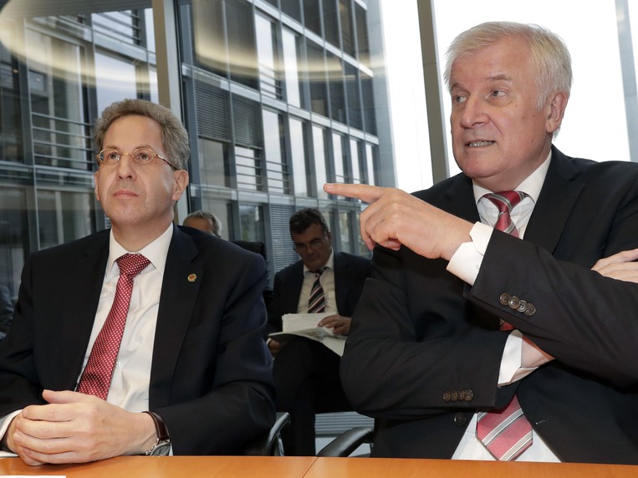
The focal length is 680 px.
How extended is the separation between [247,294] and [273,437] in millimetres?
465

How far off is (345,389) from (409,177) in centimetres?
311

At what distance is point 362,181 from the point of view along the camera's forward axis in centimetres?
494

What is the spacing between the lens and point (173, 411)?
1769 mm

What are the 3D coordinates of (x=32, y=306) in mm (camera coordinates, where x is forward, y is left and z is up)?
(2189, 909, -213)

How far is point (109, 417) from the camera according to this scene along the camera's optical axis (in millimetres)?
1542

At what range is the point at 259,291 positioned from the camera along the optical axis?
219cm

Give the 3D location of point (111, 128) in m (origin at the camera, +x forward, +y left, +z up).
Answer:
(2.32, 0.70, 0.37)

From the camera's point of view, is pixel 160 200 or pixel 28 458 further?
pixel 160 200

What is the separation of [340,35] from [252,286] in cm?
322

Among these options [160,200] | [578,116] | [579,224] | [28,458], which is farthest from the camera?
[578,116]

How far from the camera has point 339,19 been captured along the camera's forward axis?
194 inches

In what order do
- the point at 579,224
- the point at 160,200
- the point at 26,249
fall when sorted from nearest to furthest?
1. the point at 579,224
2. the point at 160,200
3. the point at 26,249

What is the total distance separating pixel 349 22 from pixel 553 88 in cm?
322

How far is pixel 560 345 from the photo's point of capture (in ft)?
4.60

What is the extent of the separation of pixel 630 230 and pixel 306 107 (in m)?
3.73

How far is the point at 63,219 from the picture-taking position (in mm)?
5656

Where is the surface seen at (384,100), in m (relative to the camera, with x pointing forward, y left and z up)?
(4.79, -0.46, 0.97)

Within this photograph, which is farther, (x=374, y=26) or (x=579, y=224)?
(x=374, y=26)

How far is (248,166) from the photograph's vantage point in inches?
210

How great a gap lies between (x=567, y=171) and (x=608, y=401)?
2.08 ft

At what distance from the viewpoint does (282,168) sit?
5.26m

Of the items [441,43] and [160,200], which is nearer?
[160,200]
